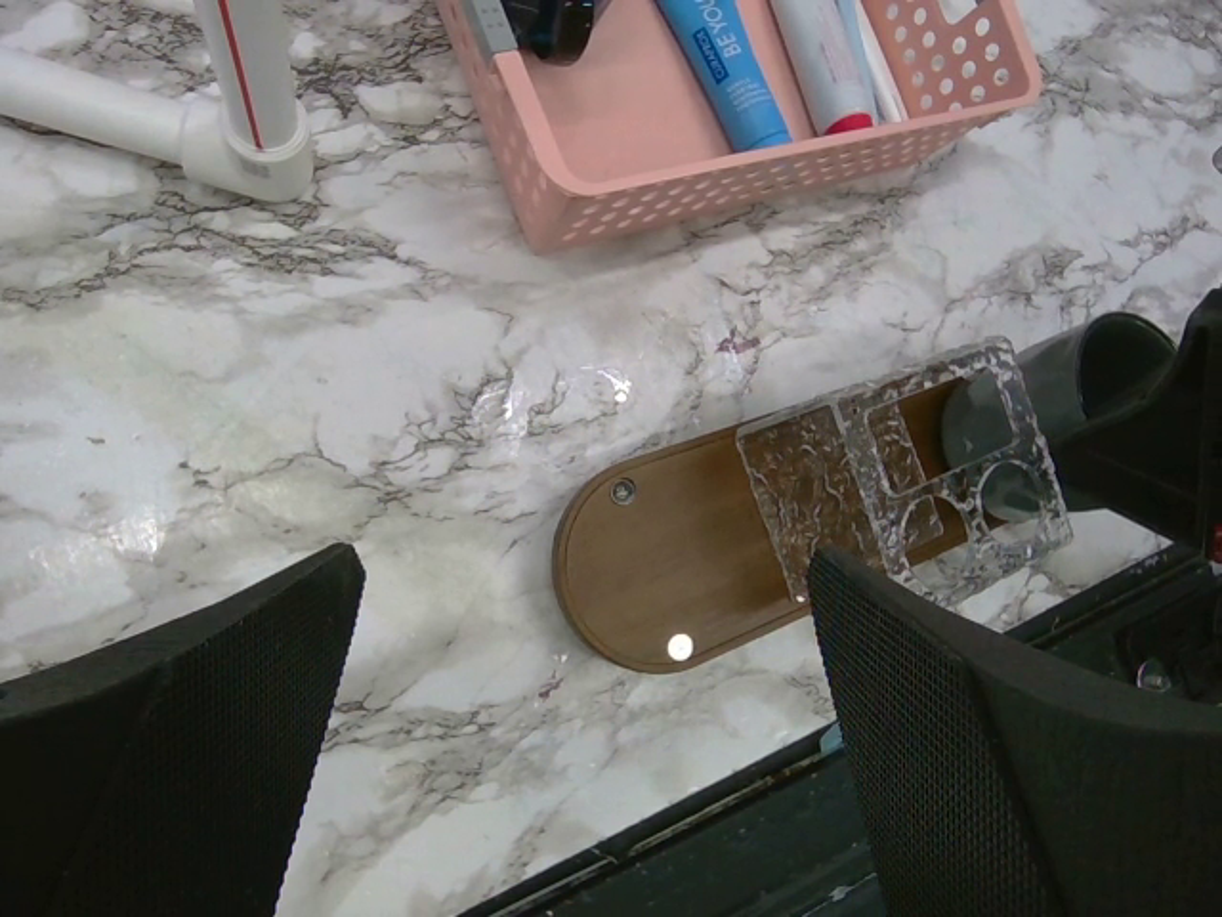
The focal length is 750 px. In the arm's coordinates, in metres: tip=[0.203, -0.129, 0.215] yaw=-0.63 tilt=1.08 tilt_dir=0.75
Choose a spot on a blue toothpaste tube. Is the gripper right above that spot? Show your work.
Blue toothpaste tube: pixel (711, 33)
Going straight down, the gripper lands at: (451, 585)
Error right in the picture ≈ 0.122 m
Error up in the picture ≈ 0.294 m
Picture right, in the arm's axes = (cos(yaw), sin(yaw)) = (cos(-0.63), sin(-0.63)) = (0.808, -0.589)
Picture up, in the arm's axes = (-sin(yaw), cos(yaw)) = (0.589, 0.808)
Move = error right × picture right + error up × picture up = 0.122 × (0.808, -0.589) + 0.294 × (0.589, 0.808) = (0.272, 0.166) m
New position = tip + move = (0.203, -0.129) + (0.272, 0.166) = (0.475, 0.037) m
Length of the move = √(0.272² + 0.166²) = 0.319 m
Lined up (within 0.02 m)? 0.319 ≥ 0.02, so no
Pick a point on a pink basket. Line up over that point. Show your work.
Pink basket: pixel (608, 144)
Going straight down, the gripper lands at: (451, 585)
Error right in the picture ≈ 0.072 m
Error up in the picture ≈ 0.231 m
Picture right, in the arm's axes = (cos(yaw), sin(yaw)) = (cos(-0.63), sin(-0.63)) = (0.808, -0.589)
Picture up, in the arm's axes = (-sin(yaw), cos(yaw)) = (0.589, 0.808)
Move = error right × picture right + error up × picture up = 0.072 × (0.808, -0.589) + 0.231 × (0.589, 0.808) = (0.194, 0.144) m
New position = tip + move = (0.203, -0.129) + (0.194, 0.144) = (0.397, 0.015) m
Length of the move = √(0.194² + 0.144²) = 0.242 m
Already lined up (within 0.02 m)? 0.242 ≥ 0.02, so no
